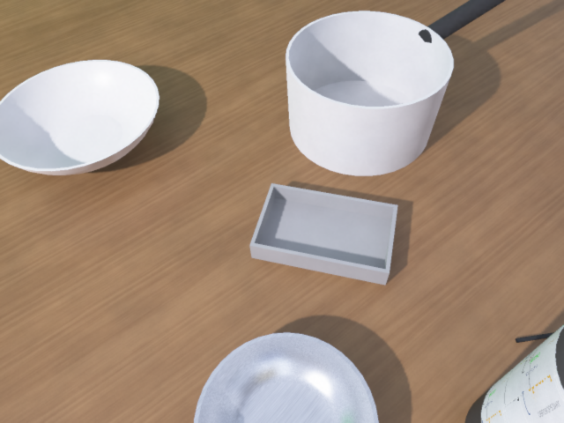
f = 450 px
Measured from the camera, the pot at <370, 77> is 57.6 cm away.
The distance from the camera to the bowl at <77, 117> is 55.5 cm.
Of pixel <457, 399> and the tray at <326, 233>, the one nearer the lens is pixel <457, 399>.
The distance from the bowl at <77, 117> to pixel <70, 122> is 1.0 cm.
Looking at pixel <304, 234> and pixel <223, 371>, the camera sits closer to pixel <223, 371>.
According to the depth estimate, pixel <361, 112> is 41.7 cm from the camera.
